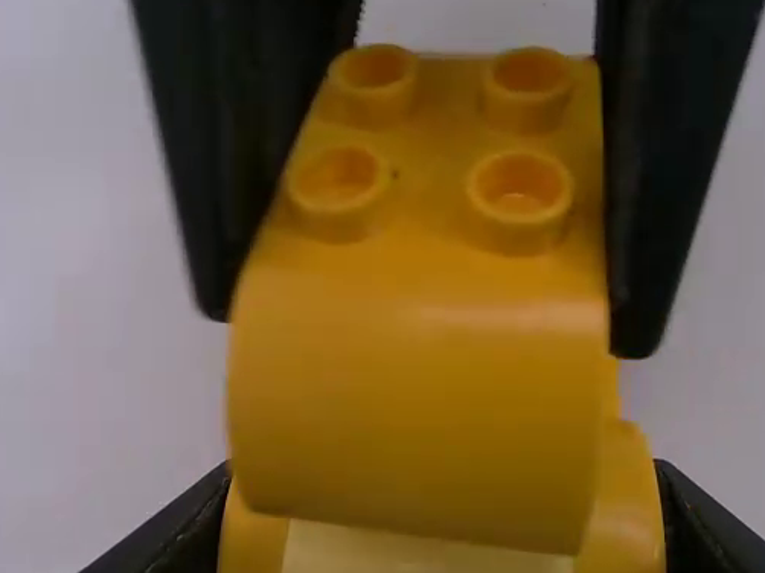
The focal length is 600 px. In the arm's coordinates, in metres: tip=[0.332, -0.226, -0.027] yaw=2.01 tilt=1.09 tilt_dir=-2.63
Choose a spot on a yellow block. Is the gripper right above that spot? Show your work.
Yellow block: at (422, 372)
Spot straight below the gripper: (436, 495)
Offset right in the image ≈ 0.005 m (as if seen from straight overhead; perspective puts the point's pixel left of the landing spot)
Offset up in the image ≈ -0.005 m (as if seen from straight overhead; perspective puts the point's pixel above the landing spot)
Image right, in the arm's axes = (cos(yaw), sin(yaw)) = (cos(2.01), sin(2.01)) = (-0.425, 0.905)
Image up, in the arm's axes = (-sin(yaw), cos(yaw)) = (-0.905, -0.425)
Move = offset right × image right + offset up × image up = 0.005 × (-0.425, 0.905) + (-0.005) × (-0.905, -0.425) = (0.002, 0.007) m
Target = tip + move = (0.332, -0.226) + (0.002, 0.007) = (0.334, -0.219) m
Distance to move = √(0.002² + 0.007²) = 0.007 m
Lined up (within 0.02 m)? 0.007 < 0.02, so yes
